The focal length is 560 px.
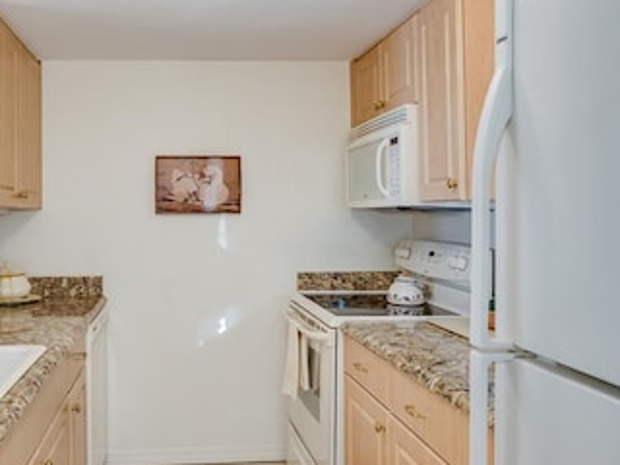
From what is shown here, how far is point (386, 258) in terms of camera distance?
3267 mm

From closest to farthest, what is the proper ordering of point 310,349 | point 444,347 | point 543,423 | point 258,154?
1. point 543,423
2. point 444,347
3. point 310,349
4. point 258,154

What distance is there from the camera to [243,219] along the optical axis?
10.1ft

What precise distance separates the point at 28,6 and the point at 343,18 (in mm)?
1314

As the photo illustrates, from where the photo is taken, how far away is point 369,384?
2.11m

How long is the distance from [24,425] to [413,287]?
190 centimetres

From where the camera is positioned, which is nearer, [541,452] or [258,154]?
[541,452]

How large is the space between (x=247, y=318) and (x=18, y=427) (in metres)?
1.87

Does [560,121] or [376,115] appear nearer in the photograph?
[560,121]

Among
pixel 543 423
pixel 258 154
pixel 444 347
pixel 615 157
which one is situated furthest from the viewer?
pixel 258 154

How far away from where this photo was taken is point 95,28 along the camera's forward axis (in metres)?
2.33

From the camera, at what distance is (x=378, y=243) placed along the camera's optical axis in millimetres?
3256

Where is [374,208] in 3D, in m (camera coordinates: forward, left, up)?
(2.90, -0.30, 0.12)

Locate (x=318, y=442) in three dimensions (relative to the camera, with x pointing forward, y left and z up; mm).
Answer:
(2519, -18, -916)

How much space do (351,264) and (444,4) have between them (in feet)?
4.85

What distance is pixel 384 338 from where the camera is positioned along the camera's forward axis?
2069 millimetres

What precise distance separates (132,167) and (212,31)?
0.87 m

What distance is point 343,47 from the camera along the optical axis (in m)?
2.88

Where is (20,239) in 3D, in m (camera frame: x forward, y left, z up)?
(2.79, 1.57, -0.04)

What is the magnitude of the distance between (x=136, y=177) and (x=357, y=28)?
1345 mm

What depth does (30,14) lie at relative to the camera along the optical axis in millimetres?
2122

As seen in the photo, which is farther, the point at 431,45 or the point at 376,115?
the point at 376,115

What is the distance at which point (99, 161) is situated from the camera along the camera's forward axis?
2.87 m
